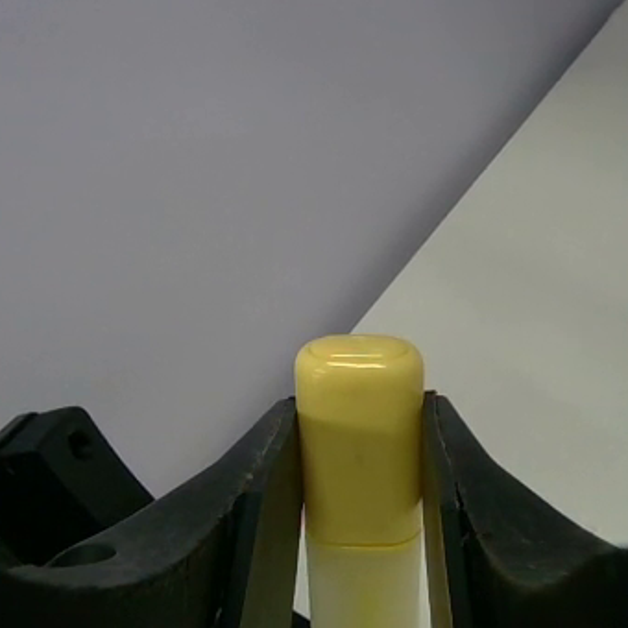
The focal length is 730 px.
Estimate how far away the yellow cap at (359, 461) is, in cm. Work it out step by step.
Actual size ≈ 4.1 cm
Edge pixels: (359, 337), (359, 543)
Size in the image = 543 - 337 = 206 px
Distance from the camera = focal length · actual size / size in the image = 730 · 4.1 / 206 = 14.5 cm
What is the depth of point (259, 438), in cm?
12.1
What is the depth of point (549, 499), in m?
0.431
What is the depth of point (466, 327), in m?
0.550
